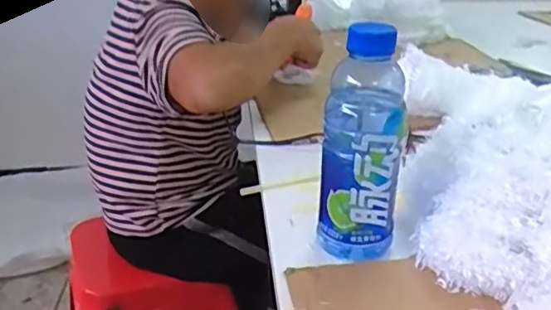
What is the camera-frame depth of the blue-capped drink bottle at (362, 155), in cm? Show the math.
Opposite edges: (371, 21), (357, 260)
Real span parallel to the image plane ≈ 21.5 cm
Span in pixels = √((371 - 357)² + (260 - 21)²) = 239 px
Focal length ≈ 570 px
Depth = focal length · real span / span in pixels = 570 · 21.5 / 239 = 51.3 cm
